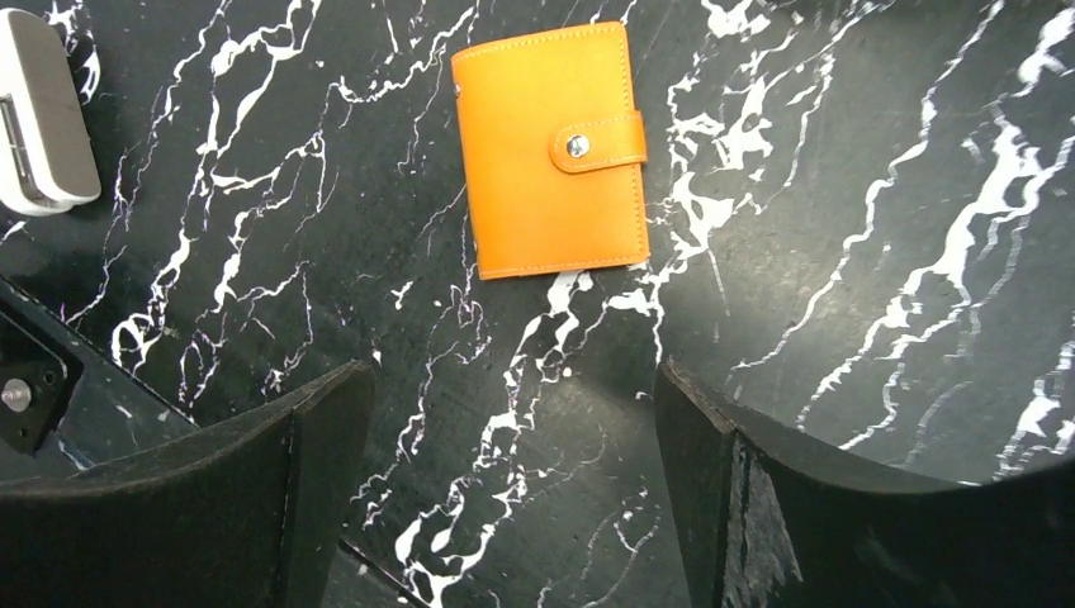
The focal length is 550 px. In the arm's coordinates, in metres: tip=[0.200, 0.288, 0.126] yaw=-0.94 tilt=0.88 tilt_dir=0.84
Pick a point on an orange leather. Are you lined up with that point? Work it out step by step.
Orange leather: pixel (543, 82)
Where the gripper would land if lowered vertically: (578, 341)
Error right in the image ≈ -0.010 m
Error up in the image ≈ 0.114 m
Image right, in the arm's axes = (cos(yaw), sin(yaw)) = (cos(-0.94), sin(-0.94)) = (0.590, -0.808)
Image up, in the arm's axes = (-sin(yaw), cos(yaw)) = (0.808, 0.590)
Move = error right * image right + error up * image up = -0.010 * (0.590, -0.808) + 0.114 * (0.808, 0.590) = (0.086, 0.075) m
Goal = tip + move = (0.200, 0.288) + (0.086, 0.075) = (0.286, 0.363) m
Length of the move = sqrt(0.086^2 + 0.075^2) = 0.114 m
Lined up (within 0.02 m)? 0.114 >= 0.02, so no
